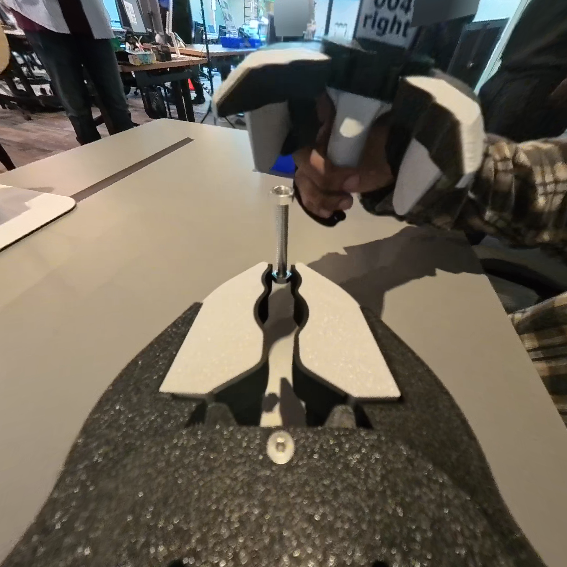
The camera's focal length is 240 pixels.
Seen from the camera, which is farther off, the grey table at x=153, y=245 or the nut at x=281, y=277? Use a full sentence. Of the two, the grey table at x=153, y=245 and the nut at x=281, y=277, the farther is the grey table.
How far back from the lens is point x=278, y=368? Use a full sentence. The camera is separated from point x=278, y=368 by 19.9 cm.
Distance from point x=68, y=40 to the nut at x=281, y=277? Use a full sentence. The actual distance between the nut at x=281, y=277 and point x=68, y=40 is close to 229.3 cm.
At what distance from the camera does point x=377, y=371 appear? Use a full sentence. The camera sees point x=377, y=371 at a depth of 7.0 cm.
